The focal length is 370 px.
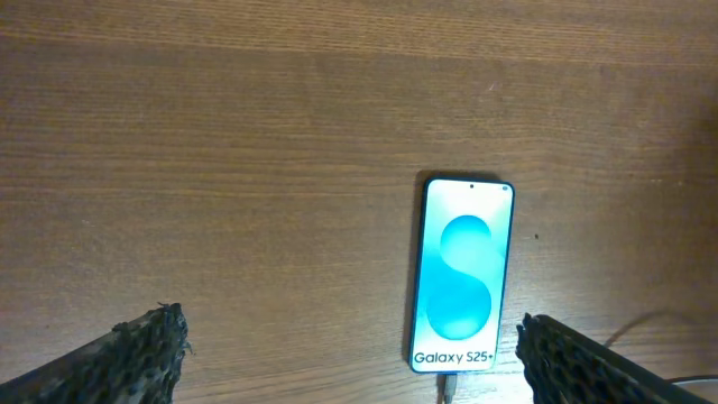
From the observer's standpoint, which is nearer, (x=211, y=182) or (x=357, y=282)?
(x=211, y=182)

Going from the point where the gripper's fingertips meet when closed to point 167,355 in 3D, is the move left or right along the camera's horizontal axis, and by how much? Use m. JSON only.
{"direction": "left", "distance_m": 0.046}

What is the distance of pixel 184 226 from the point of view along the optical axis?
0.26 meters

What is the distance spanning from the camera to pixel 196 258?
26.3cm

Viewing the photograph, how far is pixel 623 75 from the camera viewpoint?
31.5 centimetres

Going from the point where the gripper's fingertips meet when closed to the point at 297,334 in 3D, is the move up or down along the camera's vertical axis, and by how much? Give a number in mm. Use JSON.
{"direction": "down", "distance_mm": 68}

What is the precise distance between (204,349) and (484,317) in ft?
0.72

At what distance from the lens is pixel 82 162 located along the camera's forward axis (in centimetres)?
24.5

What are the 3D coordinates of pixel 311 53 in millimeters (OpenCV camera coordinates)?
(-36, -109, 266)

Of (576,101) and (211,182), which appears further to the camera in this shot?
(576,101)

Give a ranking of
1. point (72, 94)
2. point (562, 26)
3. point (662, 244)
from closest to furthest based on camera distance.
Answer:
point (72, 94) → point (562, 26) → point (662, 244)

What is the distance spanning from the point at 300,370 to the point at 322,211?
0.413 feet

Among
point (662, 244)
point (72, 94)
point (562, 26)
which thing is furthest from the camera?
point (662, 244)

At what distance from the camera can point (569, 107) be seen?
0.31 metres

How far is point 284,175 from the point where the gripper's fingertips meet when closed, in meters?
0.19

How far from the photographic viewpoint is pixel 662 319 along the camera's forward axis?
13.52 inches

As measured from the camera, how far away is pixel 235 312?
27.1 centimetres

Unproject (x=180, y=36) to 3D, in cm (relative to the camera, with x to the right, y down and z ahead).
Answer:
(-12.4, -11.5, 25.0)

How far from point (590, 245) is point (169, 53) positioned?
37.2cm

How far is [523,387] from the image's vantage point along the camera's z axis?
321mm

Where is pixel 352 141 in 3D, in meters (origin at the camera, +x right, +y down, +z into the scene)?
(-0.005, -0.046, 0.277)

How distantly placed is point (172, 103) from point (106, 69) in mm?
47

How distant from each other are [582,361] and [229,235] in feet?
0.78

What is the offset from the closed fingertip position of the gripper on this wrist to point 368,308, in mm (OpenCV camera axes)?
(8, 50, 194)

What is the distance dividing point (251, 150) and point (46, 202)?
14.0cm

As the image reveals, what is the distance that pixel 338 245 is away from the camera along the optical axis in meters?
0.28

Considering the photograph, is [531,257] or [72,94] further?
[531,257]
